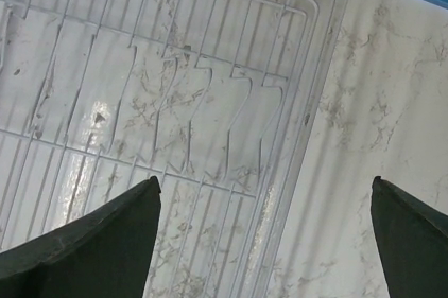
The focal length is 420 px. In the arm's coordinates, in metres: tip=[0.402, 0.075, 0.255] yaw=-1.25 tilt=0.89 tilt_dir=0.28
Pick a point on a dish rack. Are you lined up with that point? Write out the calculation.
Dish rack: pixel (128, 36)
Where the gripper would land if lowered vertically: (251, 161)
Gap right in the image: about -0.112 m
Gap up in the image: about 0.115 m
Image right, in the arm's axes = (cos(yaw), sin(yaw)) = (cos(-1.25), sin(-1.25)) = (0.315, -0.949)
Image up, in the arm's axes = (-sin(yaw), cos(yaw)) = (0.949, 0.315)
Move = gap right * image right + gap up * image up = -0.112 * (0.315, -0.949) + 0.115 * (0.949, 0.315) = (0.074, 0.143) m
Goal = tip + move = (0.402, 0.075) + (0.074, 0.143) = (0.476, 0.218) m
Distance to move = sqrt(0.074^2 + 0.143^2) = 0.161 m
Lined up (within 0.02 m)? 0.161 >= 0.02, so no
